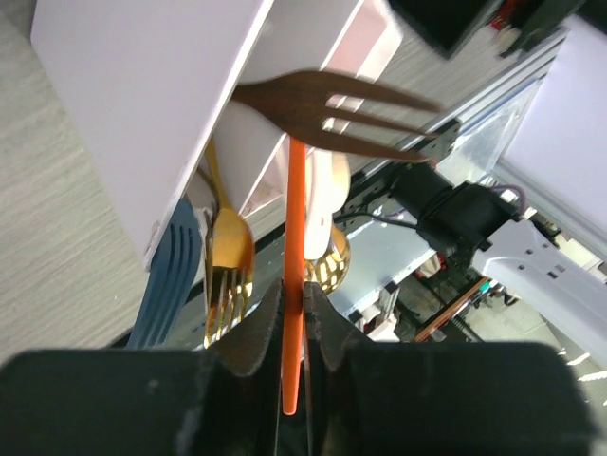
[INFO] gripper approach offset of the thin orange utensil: 0.013 meters
